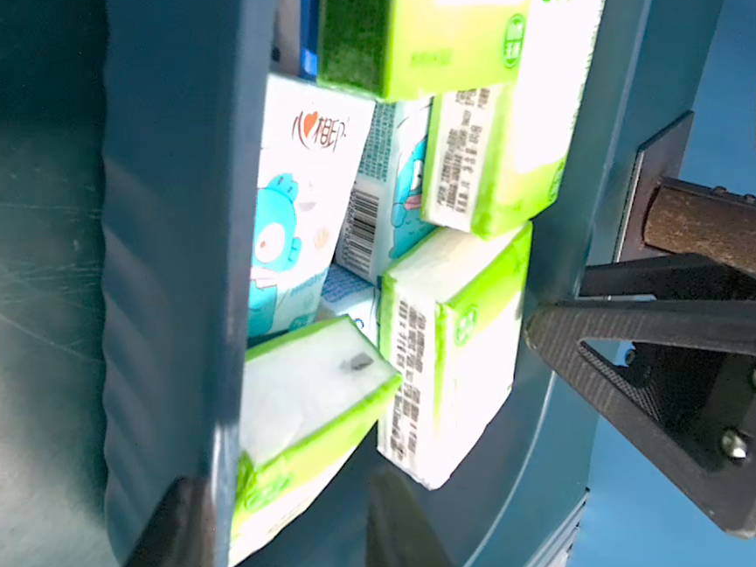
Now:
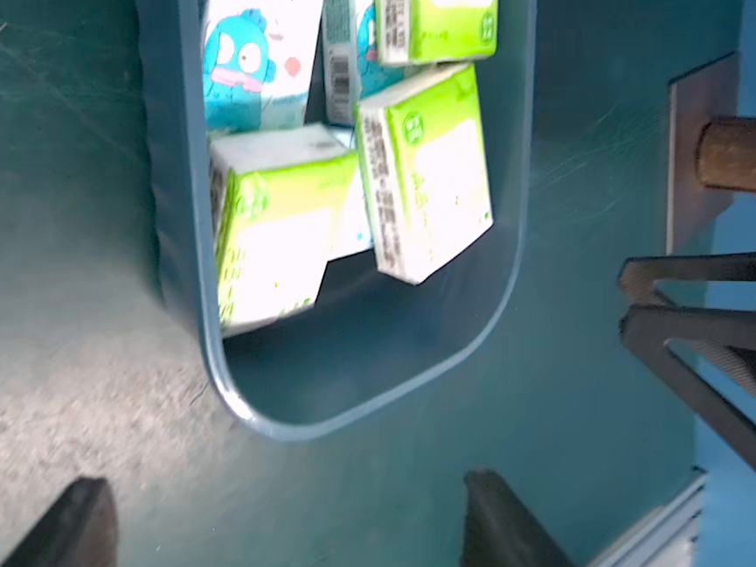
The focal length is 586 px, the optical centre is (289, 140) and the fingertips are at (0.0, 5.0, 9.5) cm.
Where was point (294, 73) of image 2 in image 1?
[320, 247]
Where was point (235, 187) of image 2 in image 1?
[253, 479]
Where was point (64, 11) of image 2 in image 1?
out of view
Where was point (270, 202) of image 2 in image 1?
[291, 481]
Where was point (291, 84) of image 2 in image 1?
[313, 262]
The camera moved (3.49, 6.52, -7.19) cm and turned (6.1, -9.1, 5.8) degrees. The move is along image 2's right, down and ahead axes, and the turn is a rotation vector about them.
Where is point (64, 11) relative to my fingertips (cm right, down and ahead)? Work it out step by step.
Same point in image 1: out of view, so can't triangulate
Depth by eye ≈ 20.1 cm
Right of the camera ≈ -7.7 cm
Down from the camera ≈ -4.1 cm
From the fingertips = (right, down, depth) - fingertips = (-7.7, -4.1, 20.1) - (0.0, 5.0, 9.5) = (-7.7, -9.1, 10.6) cm
Would closing now pinch that exact spot? no
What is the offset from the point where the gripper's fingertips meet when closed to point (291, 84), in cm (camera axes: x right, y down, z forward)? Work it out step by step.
Same point in image 1: (313, 262)
Lens distortion: small
With the camera's turn undone = (313, 262) rotated by (-6.1, 9.1, -5.8) degrees = (426, 324)
Disparity in y = 324 - 84 = 240 px
Pixels from centre = 324 - 140 = 184 px
Depth = (focal length × move down - pixels from centre × move ahead) / disparity = (586 × 6.52 - 184 × (-7.19)) / 240 = (3820.72 - (-1322.96)) / 240 = 5143.68 / 240 = 21.4 cm
Right of the camera = (x - centre x) × depth / focal length = (291 - 289) × 21.4 / 586 = 0.1 cm
Down from the camera = (y - centre y) × depth / focal length = (84 - 140) × 21.4 / 586 = -2.0 cm
From the fingertips = (right, down, depth) - fingertips = (0.1, -2.0, 21.4) - (0.0, 5.0, 9.5) = (0.1, -7.0, 11.9) cm
Would closing now pinch that exact spot? no
